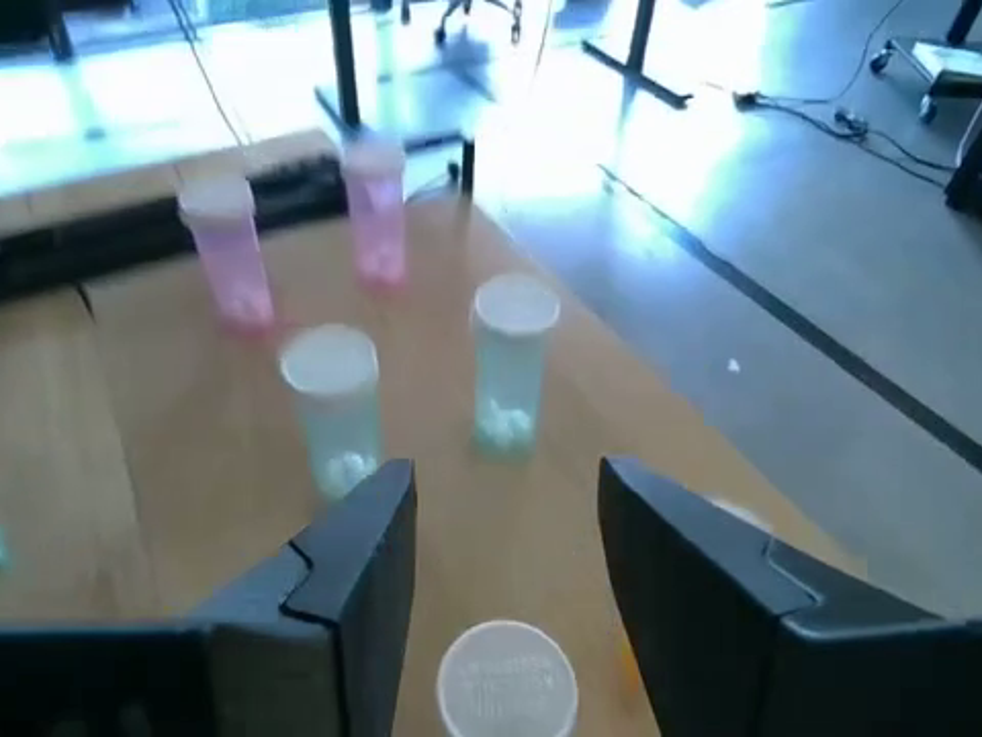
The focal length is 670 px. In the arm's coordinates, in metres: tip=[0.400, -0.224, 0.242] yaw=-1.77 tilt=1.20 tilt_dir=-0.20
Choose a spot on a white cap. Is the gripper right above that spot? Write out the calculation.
White cap: pixel (508, 676)
Where the gripper would land: (492, 714)
Gap right in the picture: about 0.000 m
Gap up in the picture: about -0.015 m (measured parallel to the ground, though from here the point appears above the landing spot)
Picture right, in the arm's axes = (cos(yaw), sin(yaw)) = (cos(-1.77), sin(-1.77)) = (-0.198, -0.980)
Picture up, in the arm's axes = (-sin(yaw), cos(yaw)) = (0.980, -0.198)
Move = gap right * picture right + gap up * picture up = 0.000 * (-0.198, -0.980) + (-0.015) * (0.980, -0.198) = (-0.015, 0.003) m
New position = tip + move = (0.400, -0.224) + (-0.015, 0.003) = (0.385, -0.221) m
Distance to move = sqrt((-0.015)^2 + 0.003^2) = 0.015 m
Lined up (within 0.02 m)? 0.015 < 0.02, so yes
